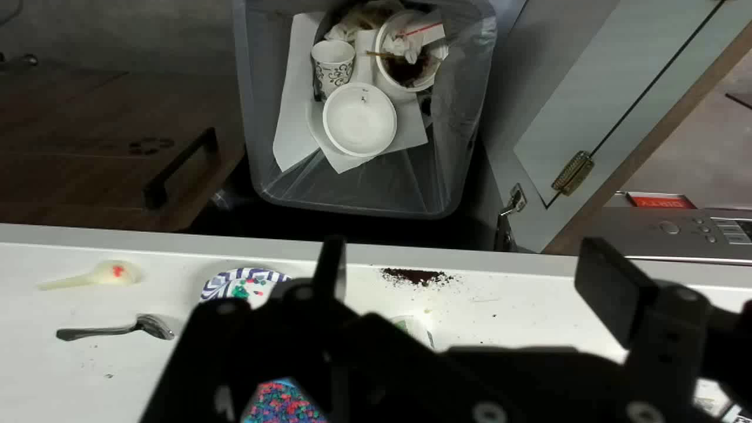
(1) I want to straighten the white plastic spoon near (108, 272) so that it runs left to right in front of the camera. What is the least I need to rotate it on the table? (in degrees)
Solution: 10 degrees
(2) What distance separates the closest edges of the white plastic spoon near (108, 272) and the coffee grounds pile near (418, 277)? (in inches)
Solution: 11.4 in
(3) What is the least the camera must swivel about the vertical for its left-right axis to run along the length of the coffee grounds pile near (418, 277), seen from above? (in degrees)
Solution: 1 degree
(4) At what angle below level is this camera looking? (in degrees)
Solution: 57 degrees
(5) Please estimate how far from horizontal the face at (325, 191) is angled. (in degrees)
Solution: 75 degrees
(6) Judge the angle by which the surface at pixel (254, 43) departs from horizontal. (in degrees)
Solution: 72 degrees
